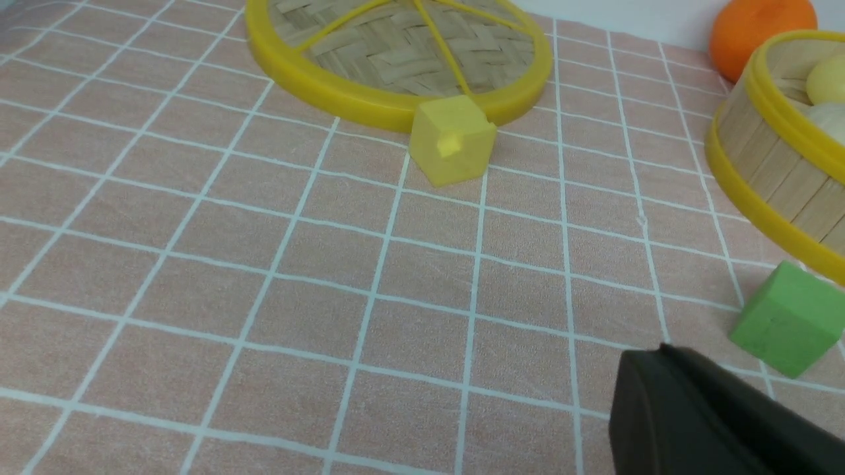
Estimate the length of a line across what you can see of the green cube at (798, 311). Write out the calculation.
Actual size ≈ 5.0 cm
Edges: (766, 363), (819, 278)
Size in the image = √((819 − 766)² + (363 − 278)²) = 100 px
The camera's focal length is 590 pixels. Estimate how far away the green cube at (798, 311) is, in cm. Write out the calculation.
Distance = focal length × actual size ÷ size in the image = 590 × 5.0 ÷ 100 = 29.5 cm
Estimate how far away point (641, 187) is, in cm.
39.8
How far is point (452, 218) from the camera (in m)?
0.342
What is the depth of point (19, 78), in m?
0.356
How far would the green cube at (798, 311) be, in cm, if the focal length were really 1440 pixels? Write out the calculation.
Distance = focal length × actual size ÷ size in the image = 1440 × 5.0 ÷ 100 = 72.0 cm
